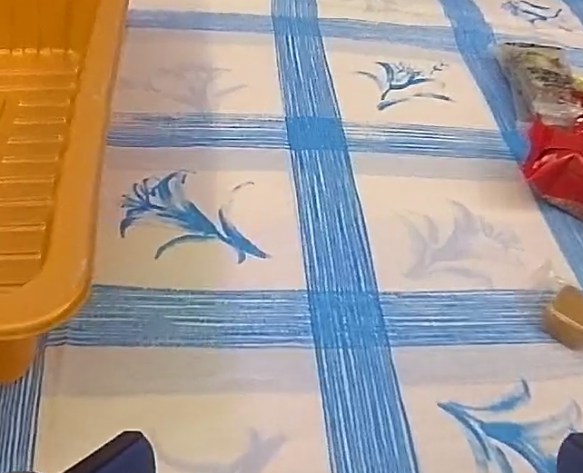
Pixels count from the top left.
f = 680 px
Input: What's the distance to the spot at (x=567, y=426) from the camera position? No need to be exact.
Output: About 9 inches.
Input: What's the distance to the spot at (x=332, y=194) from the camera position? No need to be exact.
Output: About 12 inches.
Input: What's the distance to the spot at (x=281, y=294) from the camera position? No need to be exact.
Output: About 10 inches.
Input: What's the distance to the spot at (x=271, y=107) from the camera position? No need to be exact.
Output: About 13 inches.
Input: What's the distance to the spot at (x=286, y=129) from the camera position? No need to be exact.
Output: About 13 inches.
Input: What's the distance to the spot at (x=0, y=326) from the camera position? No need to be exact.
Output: About 6 inches.
